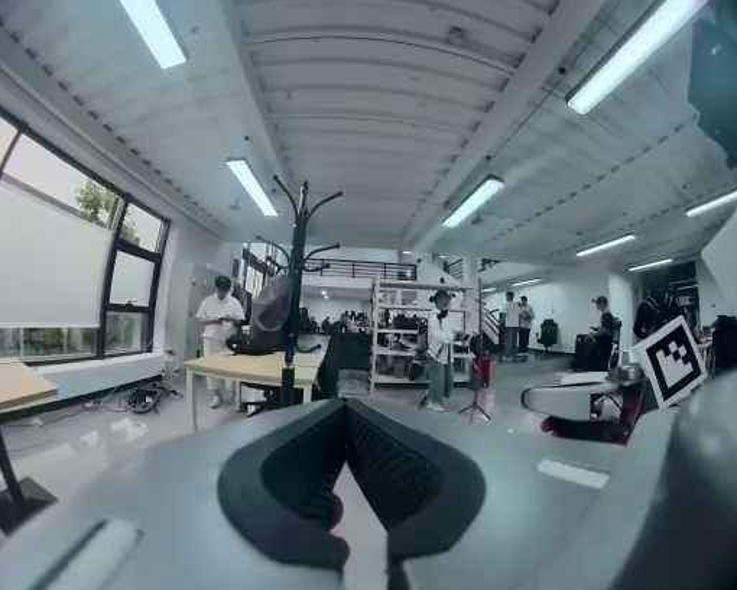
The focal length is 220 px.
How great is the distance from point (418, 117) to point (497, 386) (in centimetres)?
421.9

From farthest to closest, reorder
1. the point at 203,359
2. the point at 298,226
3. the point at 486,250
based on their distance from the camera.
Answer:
the point at 486,250 > the point at 203,359 > the point at 298,226

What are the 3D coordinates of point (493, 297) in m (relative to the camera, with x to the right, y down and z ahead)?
(3.313, 0.054, 5.436)

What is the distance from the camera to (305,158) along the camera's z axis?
2098 mm

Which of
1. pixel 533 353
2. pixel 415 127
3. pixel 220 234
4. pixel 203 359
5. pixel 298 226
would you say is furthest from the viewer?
pixel 533 353

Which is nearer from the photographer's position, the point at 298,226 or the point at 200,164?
the point at 298,226

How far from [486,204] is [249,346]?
3494 millimetres

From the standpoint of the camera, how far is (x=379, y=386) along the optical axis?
3568 millimetres

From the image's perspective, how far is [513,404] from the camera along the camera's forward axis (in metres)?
2.76

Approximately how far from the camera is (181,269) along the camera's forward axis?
2609 mm

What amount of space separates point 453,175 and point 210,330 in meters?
3.45

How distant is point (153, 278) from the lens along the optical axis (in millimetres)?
2461

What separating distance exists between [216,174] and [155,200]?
41.88 inches

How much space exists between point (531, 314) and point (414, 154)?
5314 millimetres

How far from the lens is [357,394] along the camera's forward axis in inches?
125.09

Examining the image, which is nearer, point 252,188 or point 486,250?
point 252,188

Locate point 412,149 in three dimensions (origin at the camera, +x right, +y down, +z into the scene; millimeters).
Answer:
(474, -1481, 1989)

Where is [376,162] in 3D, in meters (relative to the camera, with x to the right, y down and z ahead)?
(0.110, -1.468, 2.211)

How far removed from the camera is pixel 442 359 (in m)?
2.57

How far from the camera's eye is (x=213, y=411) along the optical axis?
1.91 m

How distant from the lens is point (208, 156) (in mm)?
1840

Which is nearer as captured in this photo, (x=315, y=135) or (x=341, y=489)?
(x=341, y=489)

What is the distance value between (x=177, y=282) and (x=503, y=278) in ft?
22.29
